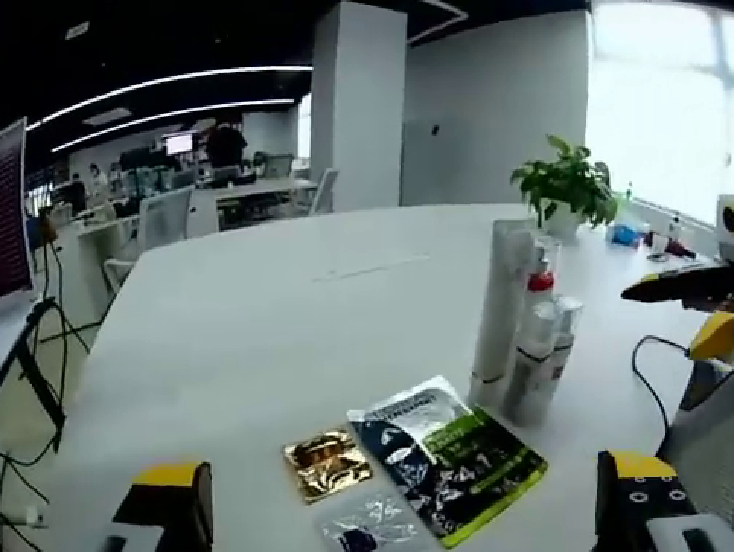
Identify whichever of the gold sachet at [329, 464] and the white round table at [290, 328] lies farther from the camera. the white round table
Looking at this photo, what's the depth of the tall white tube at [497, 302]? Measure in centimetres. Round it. 25 centimetres
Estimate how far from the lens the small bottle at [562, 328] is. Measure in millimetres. 240 millimetres
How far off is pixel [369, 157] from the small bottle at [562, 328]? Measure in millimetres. 3031 millimetres
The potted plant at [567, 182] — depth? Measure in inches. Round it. 34 inches
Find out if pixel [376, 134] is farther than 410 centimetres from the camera no
